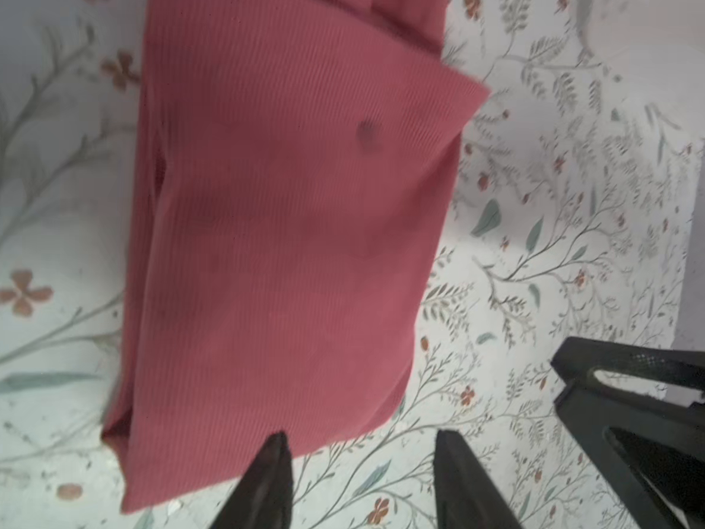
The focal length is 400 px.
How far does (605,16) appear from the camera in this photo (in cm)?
27.4

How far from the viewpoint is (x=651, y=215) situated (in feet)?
1.405

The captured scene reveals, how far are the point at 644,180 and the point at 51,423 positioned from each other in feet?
1.665

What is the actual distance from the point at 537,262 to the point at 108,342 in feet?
0.925

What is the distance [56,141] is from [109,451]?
107 millimetres

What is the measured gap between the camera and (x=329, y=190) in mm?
155

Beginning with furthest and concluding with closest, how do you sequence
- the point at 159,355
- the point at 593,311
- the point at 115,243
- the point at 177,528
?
1. the point at 593,311
2. the point at 177,528
3. the point at 115,243
4. the point at 159,355

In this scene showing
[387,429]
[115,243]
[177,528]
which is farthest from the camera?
[387,429]

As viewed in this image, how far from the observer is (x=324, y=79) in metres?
0.143

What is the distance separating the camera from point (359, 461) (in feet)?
0.764

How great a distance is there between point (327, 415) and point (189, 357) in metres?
0.065

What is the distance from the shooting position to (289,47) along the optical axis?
133mm

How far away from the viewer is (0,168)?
127 millimetres

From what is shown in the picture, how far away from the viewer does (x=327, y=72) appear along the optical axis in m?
0.143

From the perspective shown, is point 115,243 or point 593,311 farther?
point 593,311

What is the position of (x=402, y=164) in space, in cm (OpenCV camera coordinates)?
(2.2, -4.2, 17.3)

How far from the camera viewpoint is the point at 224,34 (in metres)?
0.122

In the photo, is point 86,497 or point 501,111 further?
point 501,111

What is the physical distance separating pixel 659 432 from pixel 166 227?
6.55 inches

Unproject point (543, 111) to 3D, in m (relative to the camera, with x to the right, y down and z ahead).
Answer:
(0.143, -0.108, 0.284)

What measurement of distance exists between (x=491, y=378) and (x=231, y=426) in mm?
210

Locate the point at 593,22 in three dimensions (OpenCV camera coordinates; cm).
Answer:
(18.6, -17.5, 28.4)
